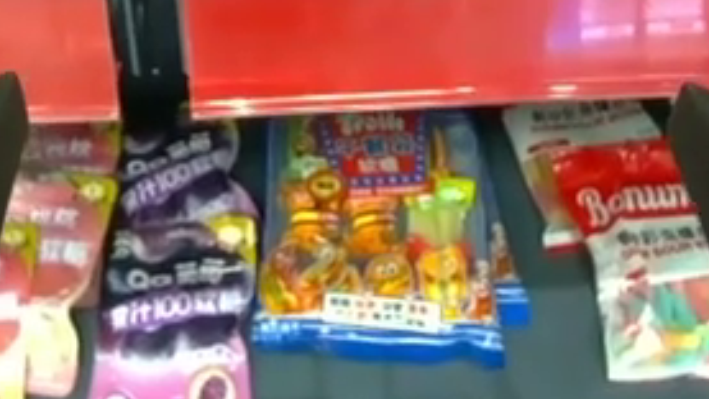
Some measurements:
Depth reading at point (70,228)? (Unit: inches) Reply in plain English. In camera coordinates, point (70,228) has a depth of 22.1 inches.
Q: distance between point (78,239) and point (579,42)? (Unit: inches) Reply in plain English. The estimated distance from point (579,42) to point (78,239) is 17.0 inches.
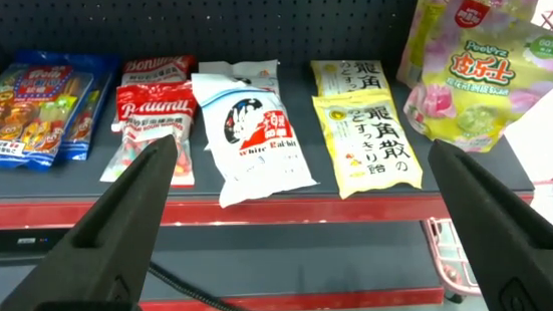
Depth reading at point (277,1)? (Unit: inches) Reply in plain English. In camera coordinates, point (277,1) has a depth of 20.6 inches.
Q: distance between point (277,1) and point (444,159)? (Unit: inches) Reply in plain English. The estimated distance from point (444,159) to point (277,1) is 18.7 inches.
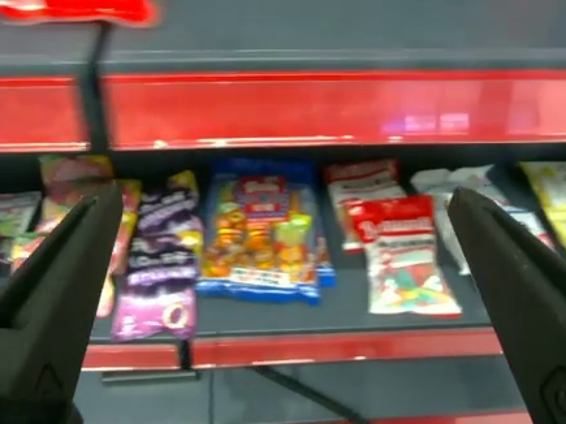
Depth reading at point (379,59)? (Unit: inches) Reply in plain English. In camera coordinates, point (379,59) has a depth of 9.0 inches.
Q: distance between point (372,16) and point (379,59)? (Unit: inches) Reply in plain English. The estimated distance from point (379,59) to point (372,16) is 1.7 inches.
